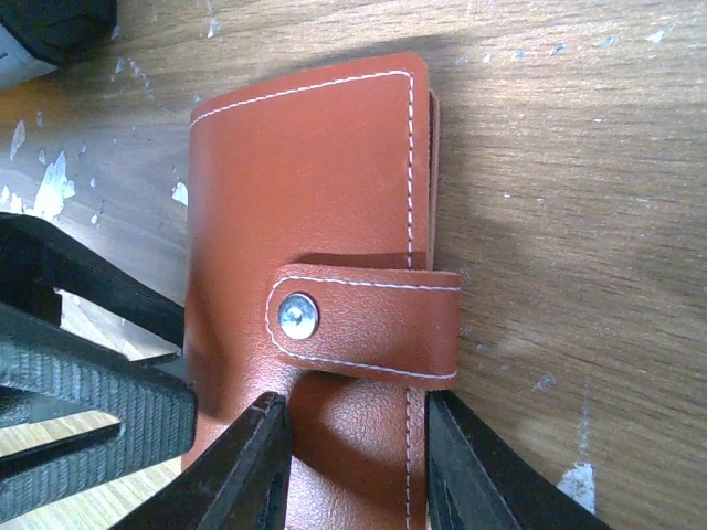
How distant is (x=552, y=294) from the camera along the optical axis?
0.273 feet

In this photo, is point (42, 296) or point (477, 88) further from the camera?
point (42, 296)

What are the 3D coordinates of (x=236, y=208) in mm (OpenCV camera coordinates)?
(-28, -14, 101)

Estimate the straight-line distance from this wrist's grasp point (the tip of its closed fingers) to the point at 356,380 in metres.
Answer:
0.013

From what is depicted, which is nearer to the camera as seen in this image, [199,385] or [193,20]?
[199,385]

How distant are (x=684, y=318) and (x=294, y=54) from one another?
11.0cm

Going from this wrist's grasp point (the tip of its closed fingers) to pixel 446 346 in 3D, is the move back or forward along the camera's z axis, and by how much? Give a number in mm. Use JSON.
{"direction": "back", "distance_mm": 18}

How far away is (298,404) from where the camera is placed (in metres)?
0.093

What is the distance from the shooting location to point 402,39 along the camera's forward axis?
3.95 inches

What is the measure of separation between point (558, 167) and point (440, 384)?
0.154 ft

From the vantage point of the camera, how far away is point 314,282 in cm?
8.6

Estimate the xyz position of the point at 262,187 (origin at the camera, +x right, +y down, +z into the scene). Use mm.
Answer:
(-21, -18, 97)

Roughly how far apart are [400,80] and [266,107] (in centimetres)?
3.1

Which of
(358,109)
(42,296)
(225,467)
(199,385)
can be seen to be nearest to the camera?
(225,467)

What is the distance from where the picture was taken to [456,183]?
0.308ft

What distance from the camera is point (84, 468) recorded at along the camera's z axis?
90mm

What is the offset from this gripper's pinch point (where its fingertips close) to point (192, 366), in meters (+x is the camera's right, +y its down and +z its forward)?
(-0.043, -0.007, 0.017)

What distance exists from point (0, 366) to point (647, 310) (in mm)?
119

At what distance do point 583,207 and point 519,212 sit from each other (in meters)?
0.012

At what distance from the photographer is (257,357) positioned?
0.098 metres

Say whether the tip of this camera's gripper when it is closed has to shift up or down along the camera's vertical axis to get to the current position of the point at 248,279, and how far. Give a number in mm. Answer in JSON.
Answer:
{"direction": "up", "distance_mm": 30}

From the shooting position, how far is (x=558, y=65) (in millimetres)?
81

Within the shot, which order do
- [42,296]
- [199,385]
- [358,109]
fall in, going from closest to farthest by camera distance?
[358,109]
[199,385]
[42,296]

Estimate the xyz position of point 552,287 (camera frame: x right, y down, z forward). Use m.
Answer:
(0.038, 0.004, 0.083)

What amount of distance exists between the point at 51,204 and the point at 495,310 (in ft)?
0.738

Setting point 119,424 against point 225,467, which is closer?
point 225,467

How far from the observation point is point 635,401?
76 millimetres
